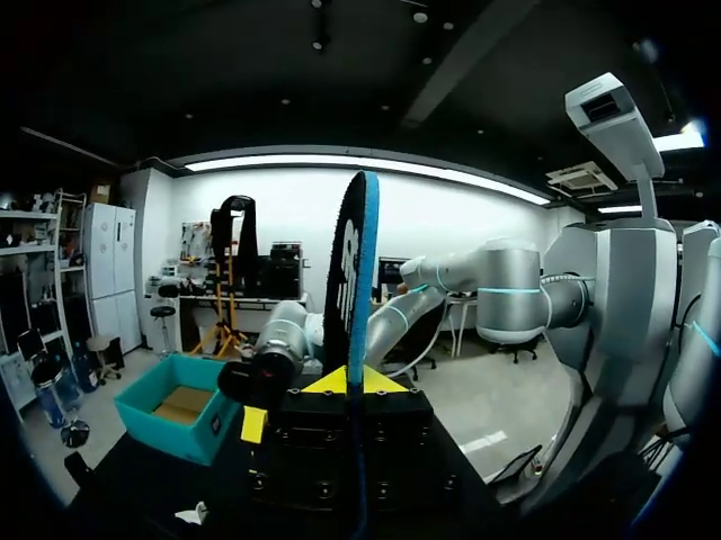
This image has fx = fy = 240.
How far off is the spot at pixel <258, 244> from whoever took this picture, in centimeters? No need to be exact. Its depth is about 301 cm.
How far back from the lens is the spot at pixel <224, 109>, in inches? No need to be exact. Estimated at 93 in.
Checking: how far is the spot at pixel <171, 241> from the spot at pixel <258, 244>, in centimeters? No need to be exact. About 154 cm apart.
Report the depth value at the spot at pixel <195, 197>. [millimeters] Roughly 2848 mm from the viewpoint.
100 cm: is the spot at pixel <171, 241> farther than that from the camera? Yes.
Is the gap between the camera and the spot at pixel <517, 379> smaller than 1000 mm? No.
